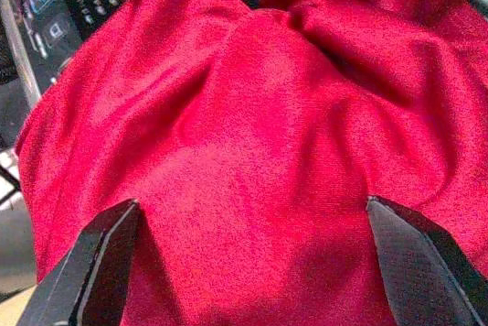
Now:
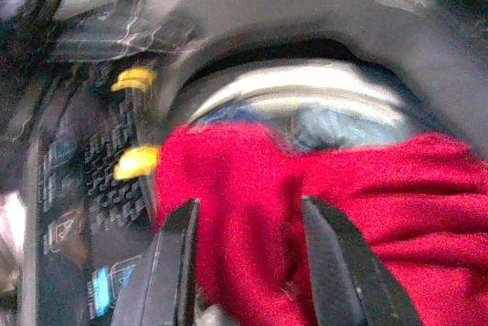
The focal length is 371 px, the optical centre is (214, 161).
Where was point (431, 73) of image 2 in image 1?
out of view
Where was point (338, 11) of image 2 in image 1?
out of view
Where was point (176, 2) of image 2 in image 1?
out of view
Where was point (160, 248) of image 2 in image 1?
on the gripper
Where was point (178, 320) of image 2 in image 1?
on the gripper
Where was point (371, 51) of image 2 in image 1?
out of view
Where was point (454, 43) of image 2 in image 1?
out of view
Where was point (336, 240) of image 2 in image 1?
on the gripper
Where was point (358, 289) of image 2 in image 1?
on the gripper
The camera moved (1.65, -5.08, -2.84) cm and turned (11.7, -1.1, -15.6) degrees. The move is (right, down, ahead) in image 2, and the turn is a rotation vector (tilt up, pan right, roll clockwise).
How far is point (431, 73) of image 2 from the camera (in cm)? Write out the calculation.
Match in image 1: out of view, so can't triangulate
Estimated depth ≈ 39.8 cm
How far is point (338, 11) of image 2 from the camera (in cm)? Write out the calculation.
Match in image 1: out of view, so can't triangulate
Estimated depth ≈ 42.4 cm
